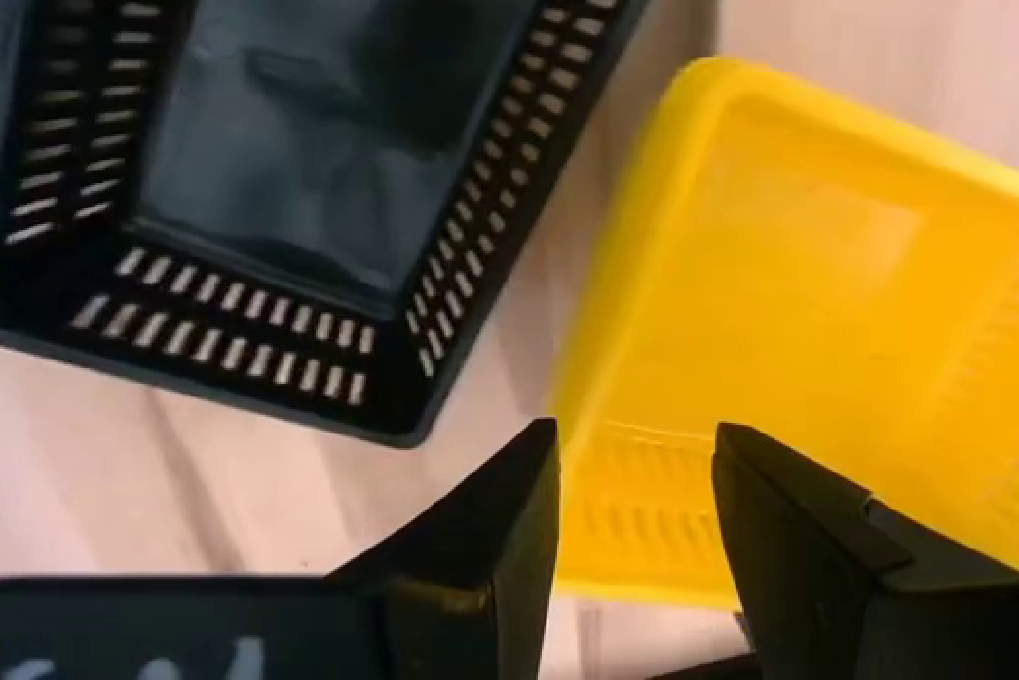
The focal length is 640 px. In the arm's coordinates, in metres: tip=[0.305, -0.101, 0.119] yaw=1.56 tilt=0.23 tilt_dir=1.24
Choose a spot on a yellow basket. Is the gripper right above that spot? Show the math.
Yellow basket: pixel (881, 349)
Where the gripper would land: (537, 235)
Gap right in the picture ~ 0.146 m
Gap up in the picture ~ -0.057 m
Picture right, in the arm's axes = (cos(yaw), sin(yaw)) = (cos(1.56), sin(1.56)) = (0.011, 1.000)
Picture up, in the arm's axes = (-sin(yaw), cos(yaw)) = (-1.000, 0.011)
Move = gap right * picture right + gap up * picture up = 0.146 * (0.011, 1.000) + (-0.057) * (-1.000, 0.011) = (0.059, 0.145) m
New position = tip + move = (0.305, -0.101) + (0.059, 0.145) = (0.364, 0.044) m
Length of the move = sqrt(0.059**2 + 0.145**2) = 0.157 m
Lined up (within 0.02 m)? 0.157 >= 0.02, so no
